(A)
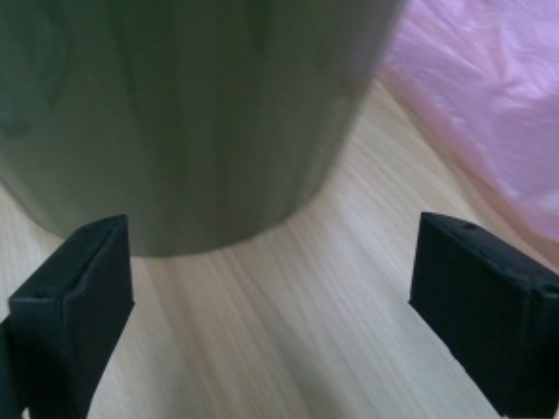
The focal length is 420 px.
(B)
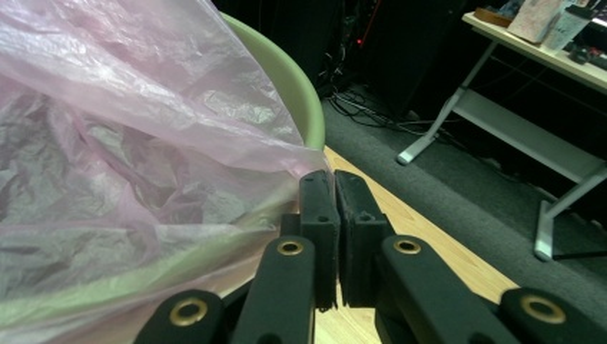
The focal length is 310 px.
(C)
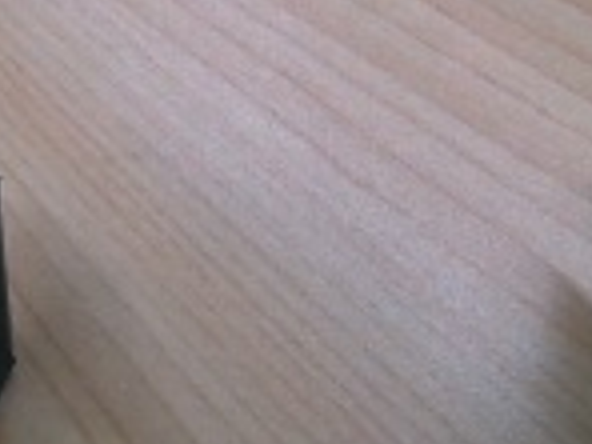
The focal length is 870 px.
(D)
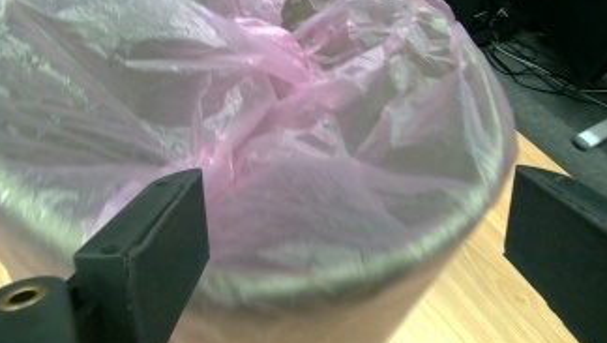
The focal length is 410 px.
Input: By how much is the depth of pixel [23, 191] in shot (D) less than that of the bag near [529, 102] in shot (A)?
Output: 9.6 centimetres
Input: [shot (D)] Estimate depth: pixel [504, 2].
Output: roughly 165.7 centimetres
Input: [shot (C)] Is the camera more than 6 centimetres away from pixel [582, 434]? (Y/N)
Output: Y
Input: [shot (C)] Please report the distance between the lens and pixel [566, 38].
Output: roughly 12.4 centimetres
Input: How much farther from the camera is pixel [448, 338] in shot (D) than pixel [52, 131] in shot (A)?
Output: 21.2 centimetres
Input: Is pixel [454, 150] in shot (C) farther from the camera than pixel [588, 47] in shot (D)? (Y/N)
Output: N
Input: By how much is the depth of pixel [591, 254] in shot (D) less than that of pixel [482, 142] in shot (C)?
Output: 4.7 centimetres
